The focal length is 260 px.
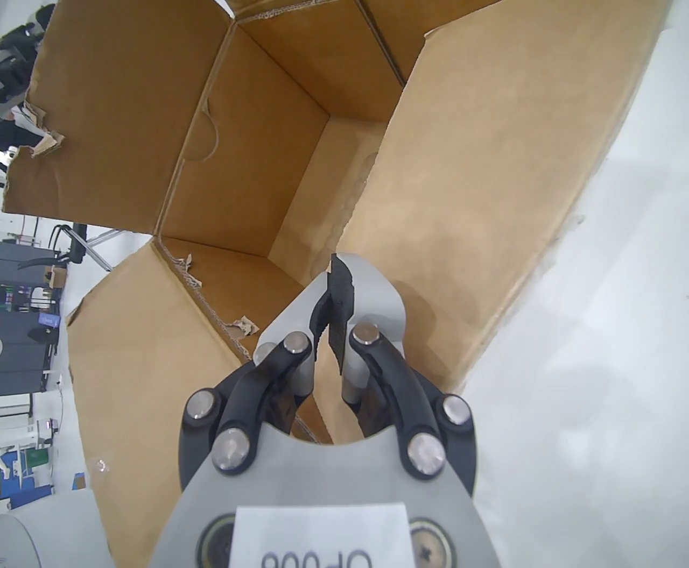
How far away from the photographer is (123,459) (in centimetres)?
15.4

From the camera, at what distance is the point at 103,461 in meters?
0.158

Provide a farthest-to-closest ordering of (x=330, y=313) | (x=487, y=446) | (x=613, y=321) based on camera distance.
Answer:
(x=487, y=446) > (x=613, y=321) > (x=330, y=313)

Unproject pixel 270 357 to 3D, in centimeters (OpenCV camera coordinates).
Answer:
(-2.1, 2.6, 8.1)

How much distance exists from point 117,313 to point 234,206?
16.6 centimetres

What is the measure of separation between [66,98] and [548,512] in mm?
491

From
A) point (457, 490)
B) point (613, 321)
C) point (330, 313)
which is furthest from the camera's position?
point (613, 321)

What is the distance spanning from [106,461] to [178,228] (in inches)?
8.53

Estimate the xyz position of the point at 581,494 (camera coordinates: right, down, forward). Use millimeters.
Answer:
(180, 161, 166)

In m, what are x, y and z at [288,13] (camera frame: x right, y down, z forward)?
(-0.036, -0.204, 0.188)

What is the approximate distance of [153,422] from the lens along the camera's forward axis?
159 millimetres

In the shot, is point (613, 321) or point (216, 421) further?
point (613, 321)

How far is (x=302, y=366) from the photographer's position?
0.271 feet

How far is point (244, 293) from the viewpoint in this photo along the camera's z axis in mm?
247

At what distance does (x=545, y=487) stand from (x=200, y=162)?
42.6cm

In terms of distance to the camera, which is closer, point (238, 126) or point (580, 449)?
point (580, 449)

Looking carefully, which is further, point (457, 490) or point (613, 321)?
point (613, 321)

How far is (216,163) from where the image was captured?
0.282 meters

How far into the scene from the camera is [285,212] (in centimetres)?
37.7

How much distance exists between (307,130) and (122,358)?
1.055ft

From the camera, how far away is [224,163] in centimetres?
28.8

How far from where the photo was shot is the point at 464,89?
0.395 ft

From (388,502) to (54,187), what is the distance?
31.4 centimetres
